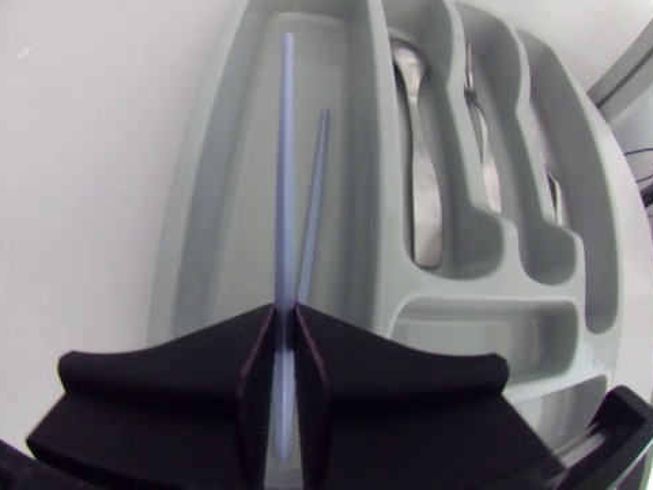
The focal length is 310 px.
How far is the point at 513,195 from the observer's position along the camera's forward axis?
0.629ft

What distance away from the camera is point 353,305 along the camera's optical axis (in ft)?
0.45

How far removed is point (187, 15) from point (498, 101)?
0.28 metres

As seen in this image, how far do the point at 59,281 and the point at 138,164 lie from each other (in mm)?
89

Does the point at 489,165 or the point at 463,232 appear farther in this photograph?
the point at 489,165

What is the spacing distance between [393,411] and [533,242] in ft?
0.61

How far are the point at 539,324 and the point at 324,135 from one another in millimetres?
180

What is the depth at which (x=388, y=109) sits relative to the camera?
0.13 meters

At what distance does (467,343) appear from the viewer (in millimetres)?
152

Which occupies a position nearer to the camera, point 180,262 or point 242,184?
point 180,262

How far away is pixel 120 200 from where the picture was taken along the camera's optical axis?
0.15m

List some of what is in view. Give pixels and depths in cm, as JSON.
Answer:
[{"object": "drawer organizer", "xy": [207, 178], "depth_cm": 12.6}]

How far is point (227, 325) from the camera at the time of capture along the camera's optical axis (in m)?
0.07

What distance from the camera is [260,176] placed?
0.549ft

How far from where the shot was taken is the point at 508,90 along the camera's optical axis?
0.645ft

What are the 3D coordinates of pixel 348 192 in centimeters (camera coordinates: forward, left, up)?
(16.5, -1.2, 2.8)

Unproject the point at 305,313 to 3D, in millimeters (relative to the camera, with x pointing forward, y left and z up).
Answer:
(86, 6, -20)

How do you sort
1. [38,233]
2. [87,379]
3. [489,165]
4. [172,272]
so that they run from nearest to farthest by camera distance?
[87,379] < [172,272] < [38,233] < [489,165]
